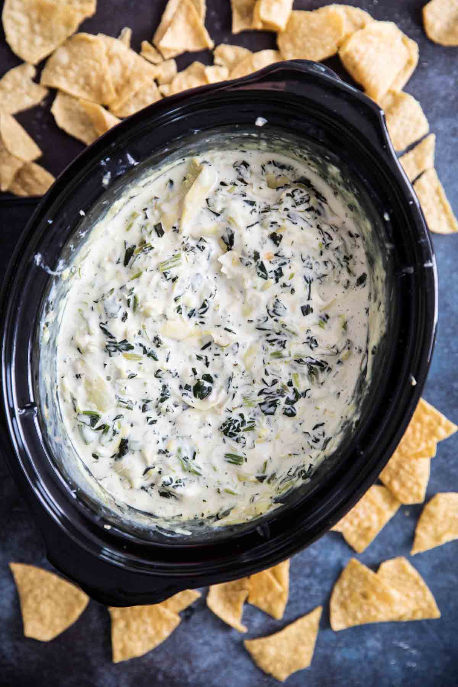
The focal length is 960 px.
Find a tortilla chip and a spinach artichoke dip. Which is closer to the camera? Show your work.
Tortilla chip: at (47, 601), depth ~ 65.6 cm
Spinach artichoke dip: at (215, 336), depth ~ 58.4 cm
Depths: 58.4 < 65.6
Answer: spinach artichoke dip
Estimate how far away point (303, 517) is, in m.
0.565
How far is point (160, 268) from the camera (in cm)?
58.0
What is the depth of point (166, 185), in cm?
58.1
